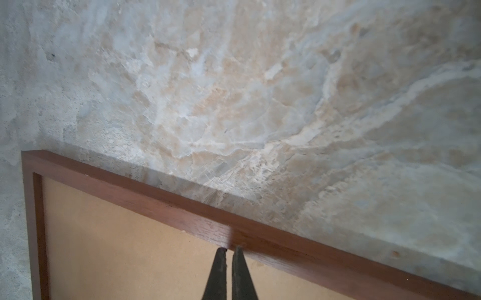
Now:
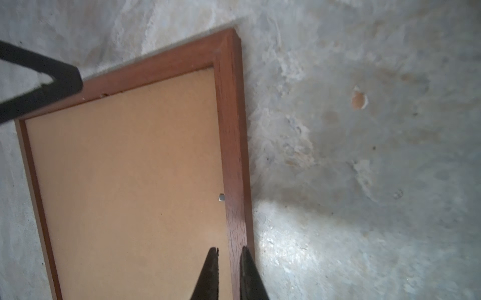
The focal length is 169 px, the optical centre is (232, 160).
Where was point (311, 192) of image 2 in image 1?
out of view
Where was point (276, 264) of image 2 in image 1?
out of view
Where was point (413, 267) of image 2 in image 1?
out of view
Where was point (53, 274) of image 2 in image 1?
out of view
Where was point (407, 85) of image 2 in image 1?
out of view
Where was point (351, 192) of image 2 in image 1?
out of view
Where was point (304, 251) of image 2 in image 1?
out of view
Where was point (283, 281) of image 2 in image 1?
out of view
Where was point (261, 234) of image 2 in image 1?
out of view
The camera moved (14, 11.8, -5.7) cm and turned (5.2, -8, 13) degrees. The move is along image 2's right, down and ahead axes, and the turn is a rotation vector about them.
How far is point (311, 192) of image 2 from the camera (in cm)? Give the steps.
In image 1: out of view, so can't triangulate
Depth by eye ≈ 11.2 cm
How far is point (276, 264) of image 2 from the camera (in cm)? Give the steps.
In image 1: out of view, so can't triangulate
Depth by eye ≈ 12.8 cm
